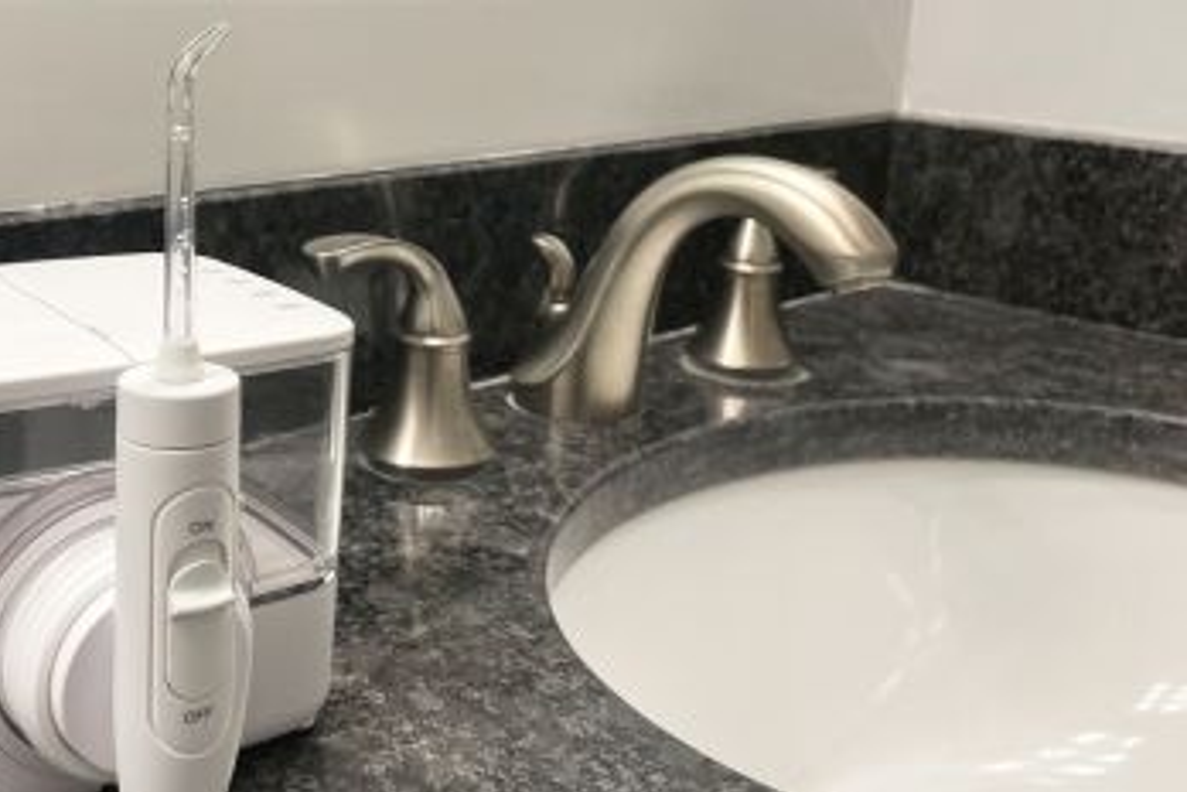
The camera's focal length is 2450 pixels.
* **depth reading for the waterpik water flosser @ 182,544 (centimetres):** 52.4
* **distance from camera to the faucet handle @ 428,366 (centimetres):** 81.6
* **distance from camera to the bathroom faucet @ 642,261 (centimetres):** 87.2
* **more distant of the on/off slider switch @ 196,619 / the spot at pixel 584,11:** spot at pixel 584,11
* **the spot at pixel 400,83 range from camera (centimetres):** 85.8
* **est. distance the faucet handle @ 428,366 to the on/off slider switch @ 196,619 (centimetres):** 30.1
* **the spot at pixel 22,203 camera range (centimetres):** 74.6
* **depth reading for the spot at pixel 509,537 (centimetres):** 77.1
